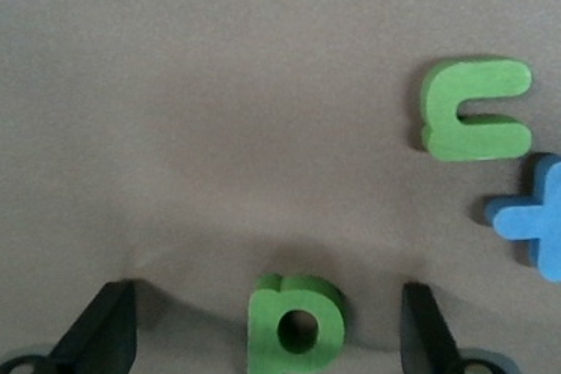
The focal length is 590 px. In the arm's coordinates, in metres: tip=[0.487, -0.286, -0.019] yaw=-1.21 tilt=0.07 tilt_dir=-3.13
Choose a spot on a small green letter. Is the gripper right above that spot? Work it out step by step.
Small green letter: at (296, 343)
Spot straight below the gripper: (266, 328)
Offset right in the picture ≈ 0.009 m
Offset up in the picture ≈ 0.004 m
Picture right, in the arm's axes = (cos(yaw), sin(yaw)) = (cos(-1.21), sin(-1.21)) = (0.353, -0.936)
Picture up, in the arm's axes = (-sin(yaw), cos(yaw)) = (0.936, 0.353)
Move = offset right × picture right + offset up × picture up = 0.009 × (0.353, -0.936) + 0.004 × (0.936, 0.353) = (0.007, -0.007) m
New position = tip + move = (0.487, -0.286) + (0.007, -0.007) = (0.494, -0.293) m
Length of the move = √(0.007² + (-0.007)²) = 0.010 m
Lined up (within 0.02 m)? 0.010 < 0.02, so yes
